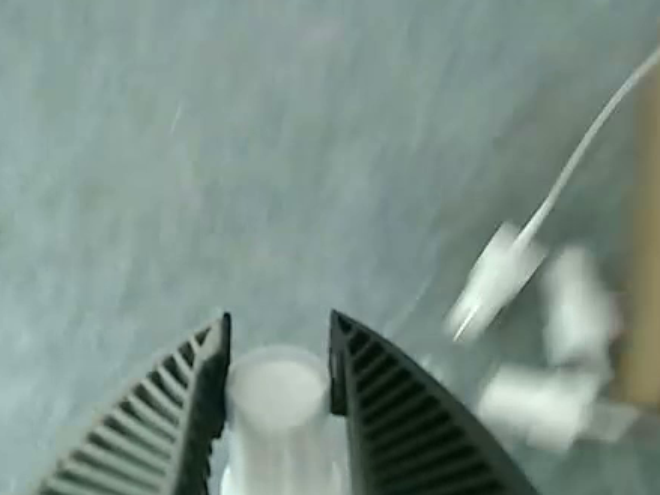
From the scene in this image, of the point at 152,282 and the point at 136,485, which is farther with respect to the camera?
the point at 152,282

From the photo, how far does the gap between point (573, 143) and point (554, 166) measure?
1.4cm

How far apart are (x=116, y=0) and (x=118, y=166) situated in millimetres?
103

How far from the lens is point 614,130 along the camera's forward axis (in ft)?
1.03

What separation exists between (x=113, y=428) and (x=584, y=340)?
0.23 metres

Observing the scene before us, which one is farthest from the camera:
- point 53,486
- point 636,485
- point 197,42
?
point 197,42

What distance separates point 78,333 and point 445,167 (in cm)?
18.9

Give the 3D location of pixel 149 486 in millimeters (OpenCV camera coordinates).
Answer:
(-24, 32, 89)

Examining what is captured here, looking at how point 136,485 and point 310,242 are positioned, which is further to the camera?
point 310,242

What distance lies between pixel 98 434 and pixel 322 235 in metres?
0.22

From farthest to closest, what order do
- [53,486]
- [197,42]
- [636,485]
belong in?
[197,42] > [636,485] > [53,486]

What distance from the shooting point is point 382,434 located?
0.328 ft

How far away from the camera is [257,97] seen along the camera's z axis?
0.35m

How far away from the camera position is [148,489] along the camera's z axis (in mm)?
89

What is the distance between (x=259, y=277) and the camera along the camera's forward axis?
31.5 cm

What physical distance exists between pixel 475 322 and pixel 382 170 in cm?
8.5

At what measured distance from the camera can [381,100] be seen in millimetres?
337

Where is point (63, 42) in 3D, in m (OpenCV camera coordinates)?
(-0.144, -0.111, 0.370)

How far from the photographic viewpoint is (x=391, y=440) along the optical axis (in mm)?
99

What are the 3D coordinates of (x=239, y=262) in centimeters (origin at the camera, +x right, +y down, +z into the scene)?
(-4.2, 0.7, 31.8)

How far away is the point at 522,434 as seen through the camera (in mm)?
277

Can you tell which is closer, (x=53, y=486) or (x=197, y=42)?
(x=53, y=486)

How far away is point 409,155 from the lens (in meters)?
0.33
